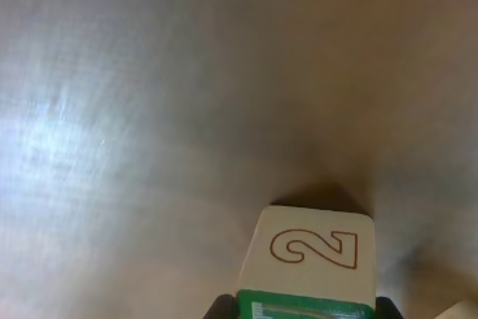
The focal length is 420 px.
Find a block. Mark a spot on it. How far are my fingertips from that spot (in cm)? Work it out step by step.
Where the fingertips would meet: at (302, 318), depth ≈ 9.5 cm
Block: at (308, 274), depth ≈ 9.3 cm
Ahead = object depth - fingertip depth = 9.3 - 9.5 = -0.2 cm
Right of the fingertips ≈ 0.1 cm
Down from the fingertips ≈ -1.0 cm
Straight-line distance = √(ahead² + right² + down²) = √((-0.2)² + 0.1² + (-1.0)²) = 1.0 cm
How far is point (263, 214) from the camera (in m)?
0.110
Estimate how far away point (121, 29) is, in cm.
9.6
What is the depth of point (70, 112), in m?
0.111
